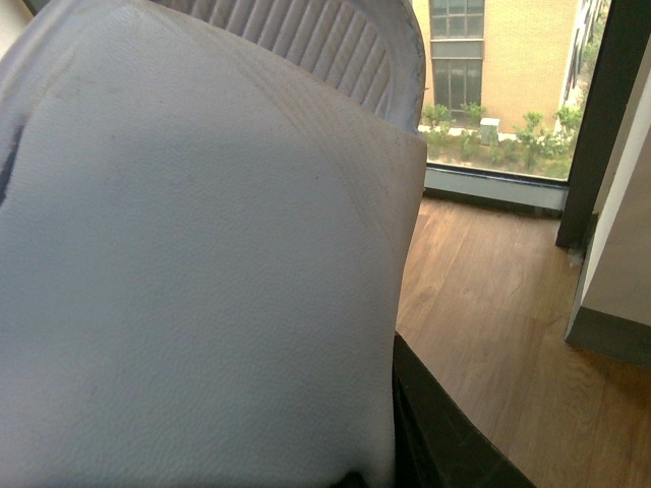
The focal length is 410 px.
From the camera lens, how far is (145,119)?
6.4cm

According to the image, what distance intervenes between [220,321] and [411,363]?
0.126ft

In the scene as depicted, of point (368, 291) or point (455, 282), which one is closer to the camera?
point (368, 291)

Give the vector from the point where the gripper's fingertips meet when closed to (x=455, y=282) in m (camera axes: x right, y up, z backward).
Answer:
(0.266, -0.051, -0.753)

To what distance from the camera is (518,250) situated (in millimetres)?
877

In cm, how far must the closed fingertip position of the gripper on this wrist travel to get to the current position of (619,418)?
70.0

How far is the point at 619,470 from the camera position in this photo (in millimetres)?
557

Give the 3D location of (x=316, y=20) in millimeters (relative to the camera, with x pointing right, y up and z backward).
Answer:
(-2, 51, -91)

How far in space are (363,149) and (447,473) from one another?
0.05 metres

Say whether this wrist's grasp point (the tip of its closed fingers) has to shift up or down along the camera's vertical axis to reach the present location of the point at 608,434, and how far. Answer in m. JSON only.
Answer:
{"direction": "down", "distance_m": 0.252}

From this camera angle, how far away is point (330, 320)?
6.6cm

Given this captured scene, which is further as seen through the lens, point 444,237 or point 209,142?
point 444,237

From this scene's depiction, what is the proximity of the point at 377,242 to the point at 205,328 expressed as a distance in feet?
0.11

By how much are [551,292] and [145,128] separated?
2.829 feet

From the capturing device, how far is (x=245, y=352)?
62mm

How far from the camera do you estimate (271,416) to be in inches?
2.43

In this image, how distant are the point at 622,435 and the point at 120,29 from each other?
763 millimetres

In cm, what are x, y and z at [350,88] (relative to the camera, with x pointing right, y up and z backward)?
(0.6, 3.8, -9.6)

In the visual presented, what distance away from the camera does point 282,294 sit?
0.06 metres

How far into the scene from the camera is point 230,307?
0.202 ft

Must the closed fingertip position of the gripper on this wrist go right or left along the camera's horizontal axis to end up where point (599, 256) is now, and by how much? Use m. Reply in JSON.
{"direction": "right", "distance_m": 0.410}

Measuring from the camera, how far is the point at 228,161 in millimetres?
64

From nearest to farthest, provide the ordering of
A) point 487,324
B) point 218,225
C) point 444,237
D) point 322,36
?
point 218,225, point 322,36, point 487,324, point 444,237

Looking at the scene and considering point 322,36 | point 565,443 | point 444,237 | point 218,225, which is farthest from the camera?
point 444,237

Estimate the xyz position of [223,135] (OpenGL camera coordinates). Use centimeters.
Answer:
(-1.6, 1.8, -6.4)

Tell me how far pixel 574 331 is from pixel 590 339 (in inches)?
1.00
